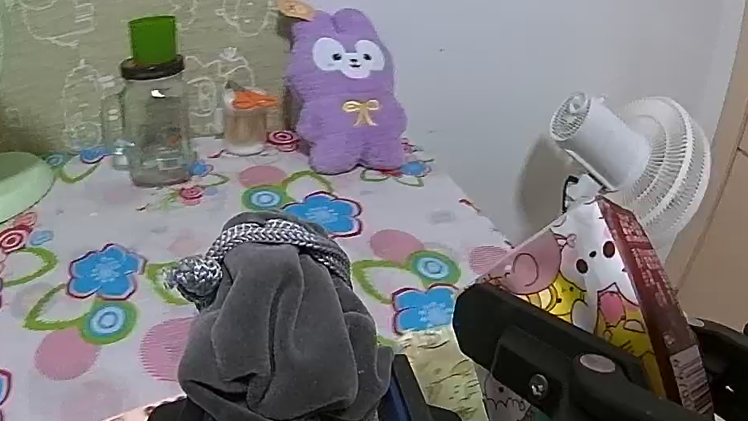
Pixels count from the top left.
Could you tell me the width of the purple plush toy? 11.4cm.
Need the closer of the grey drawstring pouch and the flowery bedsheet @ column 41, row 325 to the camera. The grey drawstring pouch.
